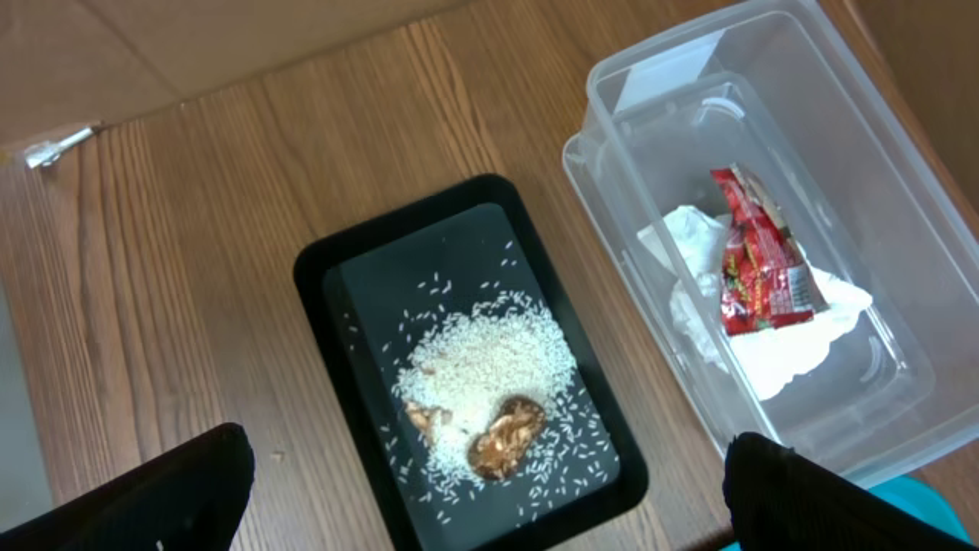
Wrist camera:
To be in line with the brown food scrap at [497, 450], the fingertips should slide 0.5 centimeters right.
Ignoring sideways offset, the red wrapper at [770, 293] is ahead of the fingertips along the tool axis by 24.8 centimeters.
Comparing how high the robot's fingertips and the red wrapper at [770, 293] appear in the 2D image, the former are lower.
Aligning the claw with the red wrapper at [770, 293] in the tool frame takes 20.3 centimeters right and 9.6 centimeters down.
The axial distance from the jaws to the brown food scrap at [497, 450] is 21.2 centimeters.
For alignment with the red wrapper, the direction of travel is right.
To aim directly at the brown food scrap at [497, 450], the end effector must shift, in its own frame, down.
